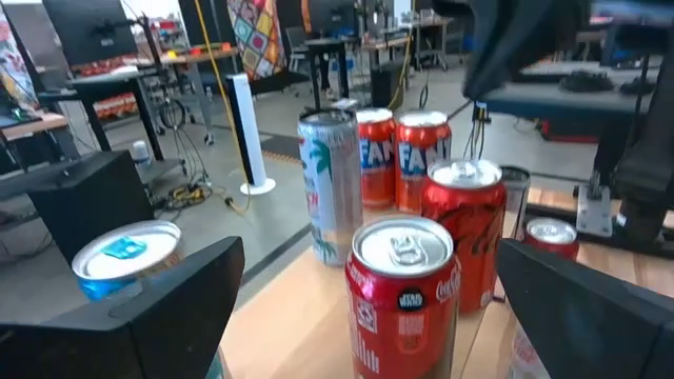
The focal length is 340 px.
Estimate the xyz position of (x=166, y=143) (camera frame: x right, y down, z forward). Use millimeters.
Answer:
(-1918, -543, 3759)

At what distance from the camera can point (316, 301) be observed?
322 millimetres

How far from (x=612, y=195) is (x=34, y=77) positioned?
4.46m

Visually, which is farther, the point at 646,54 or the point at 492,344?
the point at 492,344

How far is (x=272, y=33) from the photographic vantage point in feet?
17.84

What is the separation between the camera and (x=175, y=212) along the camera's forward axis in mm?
2633

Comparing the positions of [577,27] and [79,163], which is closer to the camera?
[577,27]

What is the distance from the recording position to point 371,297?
6.95 inches

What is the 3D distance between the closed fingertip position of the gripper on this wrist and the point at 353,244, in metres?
0.08

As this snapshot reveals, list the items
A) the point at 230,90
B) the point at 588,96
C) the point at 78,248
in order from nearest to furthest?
the point at 588,96, the point at 78,248, the point at 230,90

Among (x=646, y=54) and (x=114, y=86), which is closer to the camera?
(x=646, y=54)

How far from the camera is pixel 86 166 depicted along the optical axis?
2.04 metres

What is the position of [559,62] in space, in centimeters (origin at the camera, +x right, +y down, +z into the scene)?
(73.8, -43.7, 113.5)

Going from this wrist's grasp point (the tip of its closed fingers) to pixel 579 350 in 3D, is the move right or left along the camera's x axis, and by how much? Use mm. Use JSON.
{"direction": "right", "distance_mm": 43}

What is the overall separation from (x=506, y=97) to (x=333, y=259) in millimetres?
851

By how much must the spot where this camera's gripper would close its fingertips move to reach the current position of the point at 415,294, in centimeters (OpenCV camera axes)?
(2.7, 3.1, 5.8)

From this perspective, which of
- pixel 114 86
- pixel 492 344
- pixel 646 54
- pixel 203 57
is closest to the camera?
pixel 646 54

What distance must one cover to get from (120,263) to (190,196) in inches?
111.76

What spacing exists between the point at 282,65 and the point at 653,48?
598.3 cm

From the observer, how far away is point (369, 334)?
0.614 feet

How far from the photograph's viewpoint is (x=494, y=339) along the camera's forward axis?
433 mm

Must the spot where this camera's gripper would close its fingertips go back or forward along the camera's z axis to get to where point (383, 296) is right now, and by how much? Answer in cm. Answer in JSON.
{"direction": "forward", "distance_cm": 6.3}

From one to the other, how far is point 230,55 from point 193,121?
1085 millimetres

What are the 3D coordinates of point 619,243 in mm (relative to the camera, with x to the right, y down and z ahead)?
(461, 84, 556)

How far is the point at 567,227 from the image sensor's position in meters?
0.42

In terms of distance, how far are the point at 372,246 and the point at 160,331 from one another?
13.6 cm

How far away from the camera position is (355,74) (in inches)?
202.32
